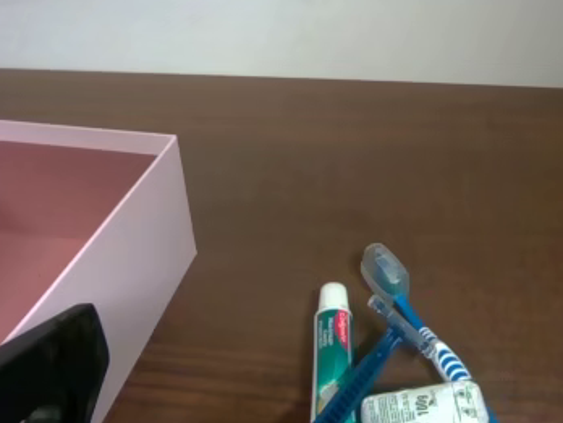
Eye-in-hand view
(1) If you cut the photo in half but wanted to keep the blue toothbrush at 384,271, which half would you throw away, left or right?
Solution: Left.
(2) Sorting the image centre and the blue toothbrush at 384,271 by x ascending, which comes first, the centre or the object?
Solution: The centre.
